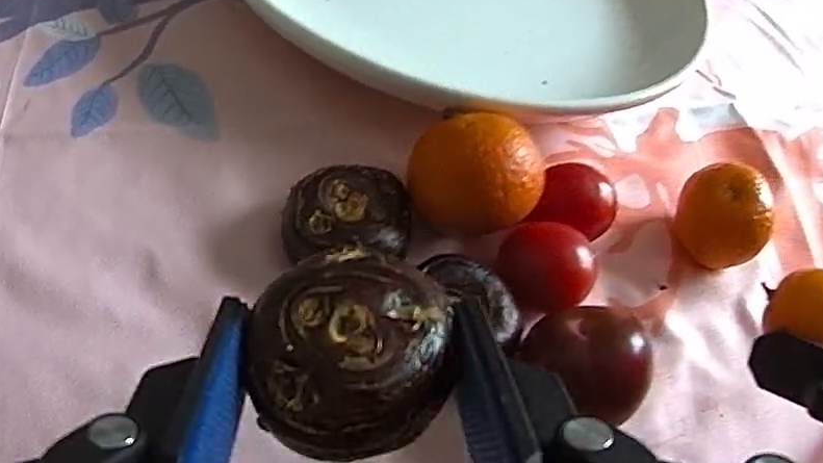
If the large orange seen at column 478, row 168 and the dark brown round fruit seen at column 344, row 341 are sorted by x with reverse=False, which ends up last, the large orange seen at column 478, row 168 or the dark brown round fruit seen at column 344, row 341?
the large orange

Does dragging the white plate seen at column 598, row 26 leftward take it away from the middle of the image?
no

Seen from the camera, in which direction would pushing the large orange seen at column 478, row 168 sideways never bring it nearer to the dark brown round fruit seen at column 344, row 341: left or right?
right

